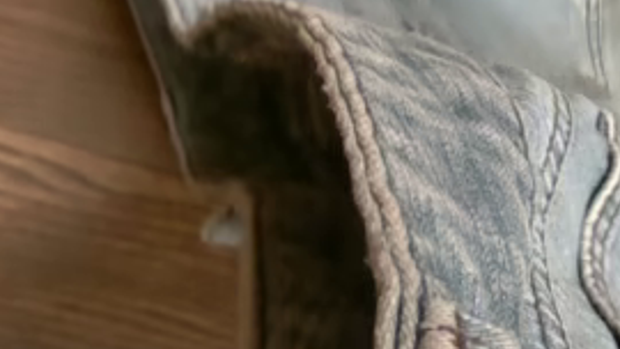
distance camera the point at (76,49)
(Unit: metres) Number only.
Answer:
0.299
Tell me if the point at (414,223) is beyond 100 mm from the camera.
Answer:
no
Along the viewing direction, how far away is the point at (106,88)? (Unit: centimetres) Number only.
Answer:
29.9
